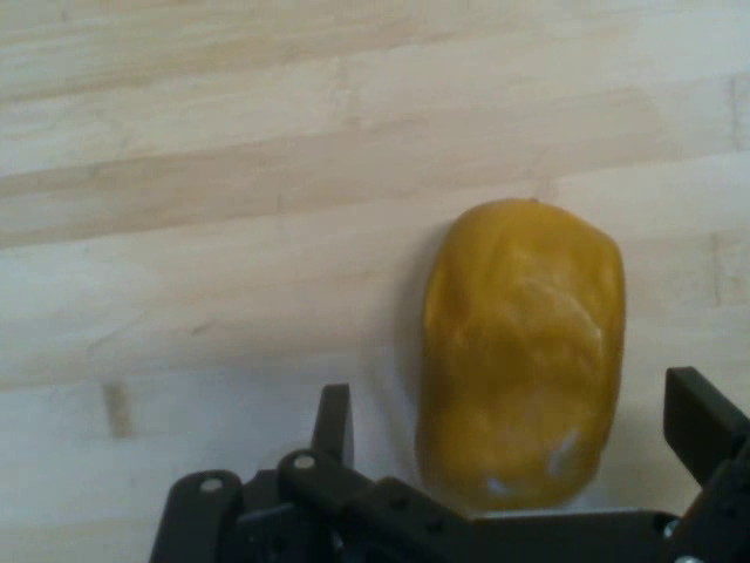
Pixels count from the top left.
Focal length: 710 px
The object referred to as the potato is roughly 82 mm long.
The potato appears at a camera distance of 181 mm.
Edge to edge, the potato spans 51 mm.
